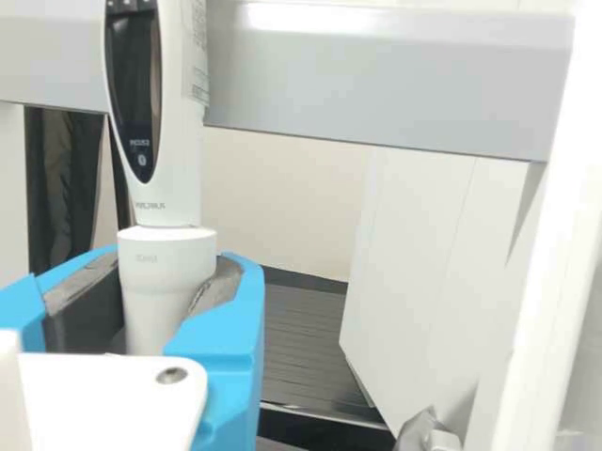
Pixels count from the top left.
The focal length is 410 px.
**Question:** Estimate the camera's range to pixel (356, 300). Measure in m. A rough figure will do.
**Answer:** I'd say 0.47 meters.

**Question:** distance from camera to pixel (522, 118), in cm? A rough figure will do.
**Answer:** Depth: 15 centimeters.

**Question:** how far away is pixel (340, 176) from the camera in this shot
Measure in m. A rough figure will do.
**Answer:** I'd estimate 0.94 meters.

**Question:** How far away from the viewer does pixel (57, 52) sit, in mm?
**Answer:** Pixel (57, 52) sits about 188 millimeters away.

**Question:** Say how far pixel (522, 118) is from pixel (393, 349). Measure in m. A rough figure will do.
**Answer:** Roughly 0.28 meters.

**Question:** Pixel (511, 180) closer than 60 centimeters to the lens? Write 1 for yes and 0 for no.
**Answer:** 1

